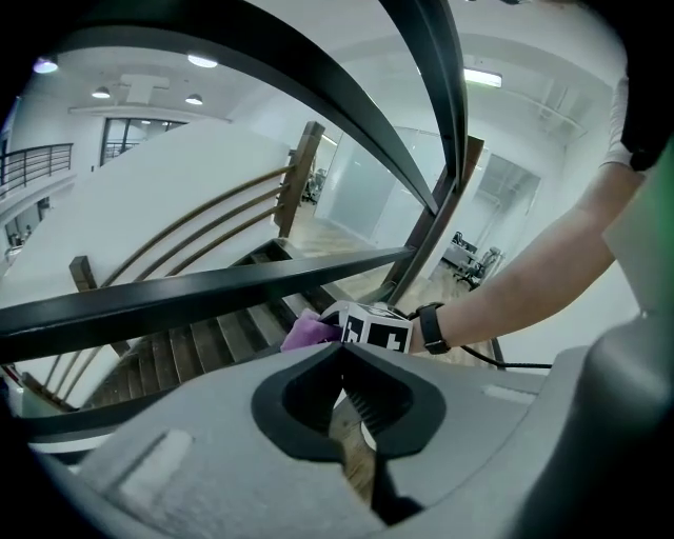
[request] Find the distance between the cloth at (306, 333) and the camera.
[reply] 11 inches
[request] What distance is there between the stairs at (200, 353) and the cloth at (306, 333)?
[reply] 50 inches
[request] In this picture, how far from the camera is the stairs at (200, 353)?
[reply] 35 inches
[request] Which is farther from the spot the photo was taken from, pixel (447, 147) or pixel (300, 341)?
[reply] Pixel (447, 147)
